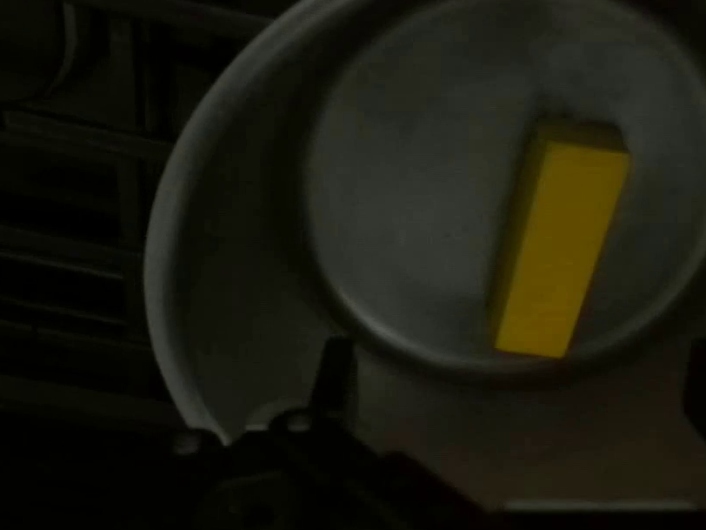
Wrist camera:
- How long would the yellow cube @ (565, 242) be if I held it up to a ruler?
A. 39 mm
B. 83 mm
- B
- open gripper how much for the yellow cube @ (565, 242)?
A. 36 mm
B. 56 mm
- A
